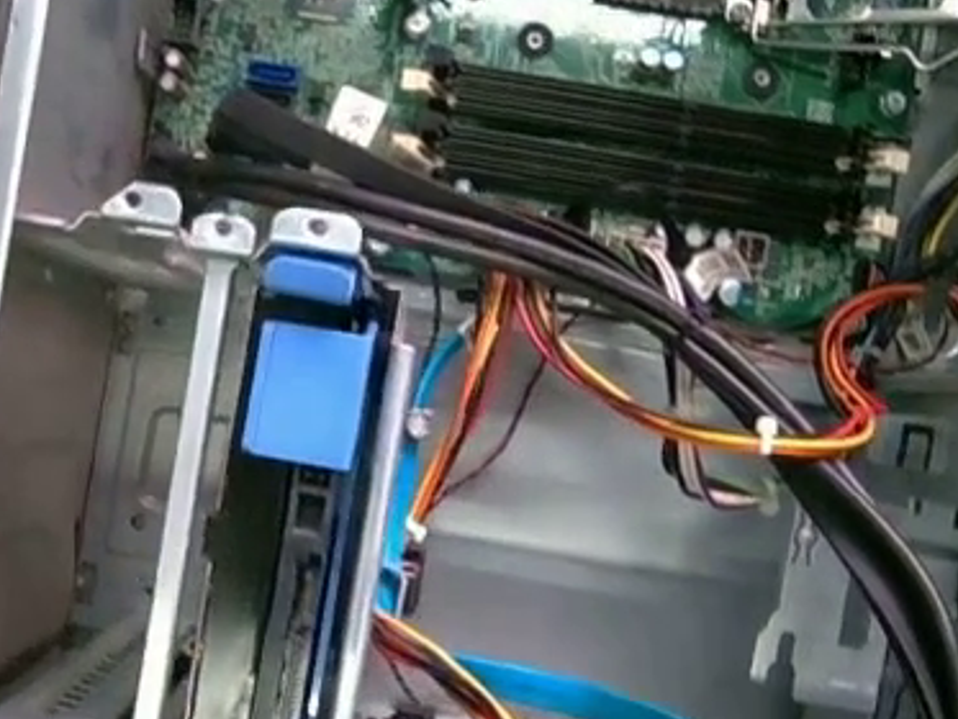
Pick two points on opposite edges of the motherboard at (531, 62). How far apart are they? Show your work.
True span: about 25.5 cm
Endpoints: (152, 62), (941, 62)
Apparent span = 941 - 152 = 789 px
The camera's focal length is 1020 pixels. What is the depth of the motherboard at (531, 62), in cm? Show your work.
Distance from the camera = focal length * true span / apparent span = 1020 * 25.5 / 789 = 33.0 cm
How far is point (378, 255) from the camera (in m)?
0.34
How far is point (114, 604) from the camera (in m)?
0.35
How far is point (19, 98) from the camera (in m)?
0.19
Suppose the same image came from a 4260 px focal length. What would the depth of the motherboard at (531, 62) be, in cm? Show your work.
Distance from the camera = focal length * true span / apparent span = 4260 * 25.5 / 789 = 137.7 cm
